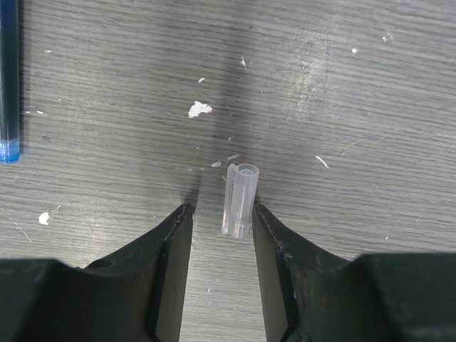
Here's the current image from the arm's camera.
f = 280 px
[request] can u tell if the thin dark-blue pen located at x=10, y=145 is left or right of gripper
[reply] Left
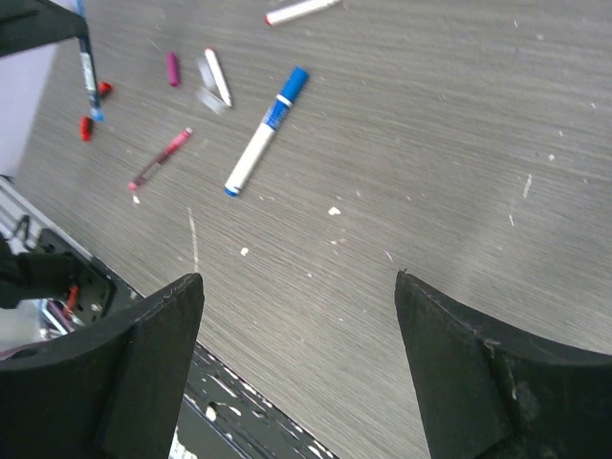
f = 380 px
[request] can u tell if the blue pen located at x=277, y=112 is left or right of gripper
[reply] Left
